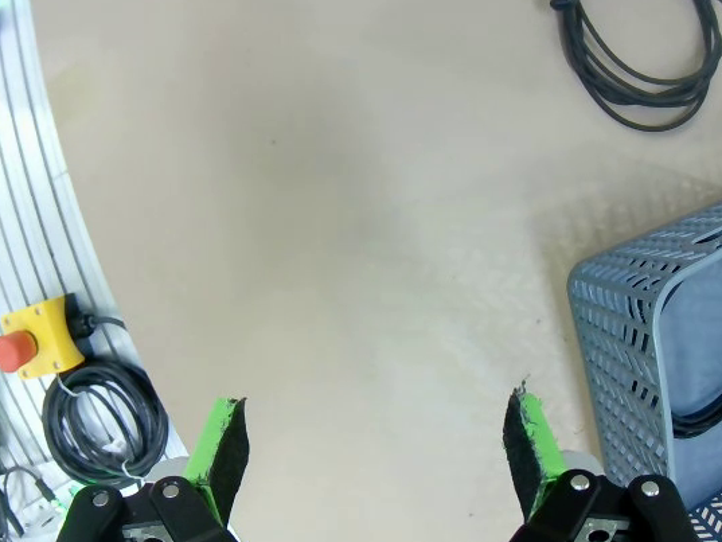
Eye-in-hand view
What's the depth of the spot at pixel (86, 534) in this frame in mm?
75
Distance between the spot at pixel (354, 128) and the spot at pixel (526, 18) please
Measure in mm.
149
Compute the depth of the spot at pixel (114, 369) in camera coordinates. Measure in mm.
455
